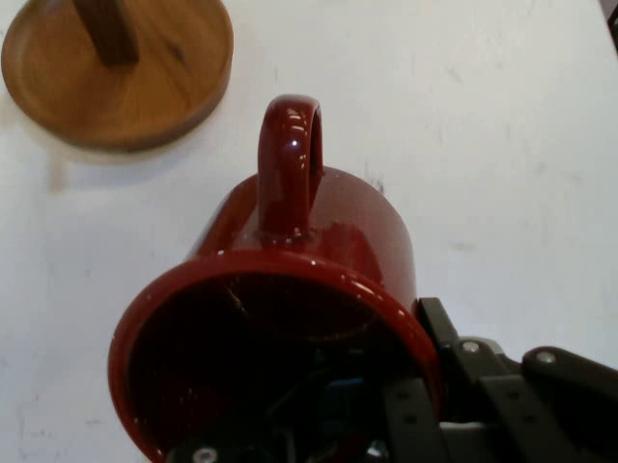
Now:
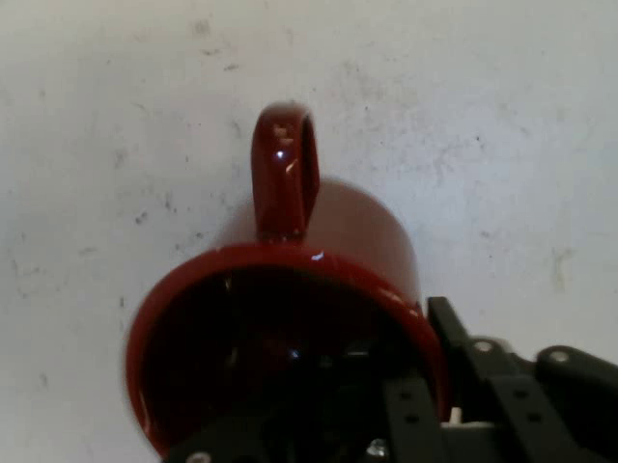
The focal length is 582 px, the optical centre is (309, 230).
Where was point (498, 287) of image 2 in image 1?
out of view
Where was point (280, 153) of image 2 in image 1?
moved
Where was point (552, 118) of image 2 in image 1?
hidden
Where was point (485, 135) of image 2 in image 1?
hidden
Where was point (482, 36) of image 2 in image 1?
[476, 289]
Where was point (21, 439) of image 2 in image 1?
out of view
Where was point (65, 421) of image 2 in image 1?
out of view
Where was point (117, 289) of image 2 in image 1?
out of view
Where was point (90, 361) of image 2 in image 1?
out of view
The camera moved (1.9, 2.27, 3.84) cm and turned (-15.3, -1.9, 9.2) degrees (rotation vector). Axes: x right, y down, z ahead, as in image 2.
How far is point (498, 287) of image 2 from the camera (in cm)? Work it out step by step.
In image 1: out of view, so can't triangulate
Depth ≈ 26.1 cm
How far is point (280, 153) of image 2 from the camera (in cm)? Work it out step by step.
In image 1: it moved, so can't triangulate
Depth ≈ 14.3 cm
